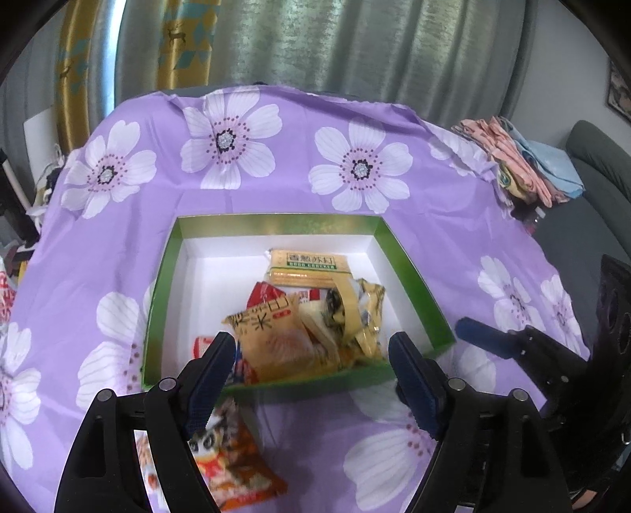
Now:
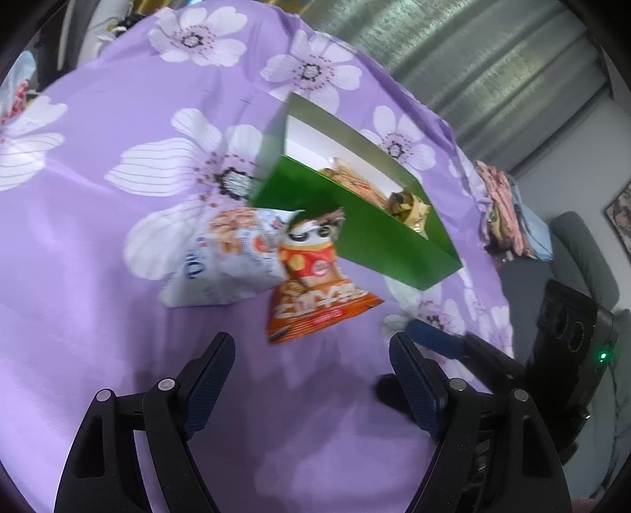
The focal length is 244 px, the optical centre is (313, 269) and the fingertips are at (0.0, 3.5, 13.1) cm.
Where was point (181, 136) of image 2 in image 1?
[105, 340]
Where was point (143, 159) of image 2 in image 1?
[91, 374]
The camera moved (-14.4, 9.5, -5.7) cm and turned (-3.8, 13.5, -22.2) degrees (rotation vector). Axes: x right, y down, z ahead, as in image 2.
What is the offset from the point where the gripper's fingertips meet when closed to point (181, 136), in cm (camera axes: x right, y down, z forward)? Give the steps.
In image 1: (105, 340)
Lens distortion: too large to triangulate
Depth ≈ 18.6 cm
Right of the camera ≈ -12.9 cm
Down from the camera ≈ -13.0 cm
From the fingertips = (right, down, depth) - fingertips = (-12.9, -13.0, 18.6) - (0.0, 3.5, 13.1) = (-12.9, -16.5, 5.5) cm
Between the fingers? no
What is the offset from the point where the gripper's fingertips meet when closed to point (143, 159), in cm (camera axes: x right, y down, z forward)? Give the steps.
In image 1: (91, 374)
Lens distortion: too large to triangulate
Depth ≈ 15.5 cm
Right of the camera ≈ -14.5 cm
Down from the camera ≈ -9.4 cm
From the fingertips = (right, down, depth) - fingertips = (-14.5, -9.4, 15.5) - (0.0, 3.5, 13.1) = (-14.5, -12.9, 2.4) cm
Between the fingers? no
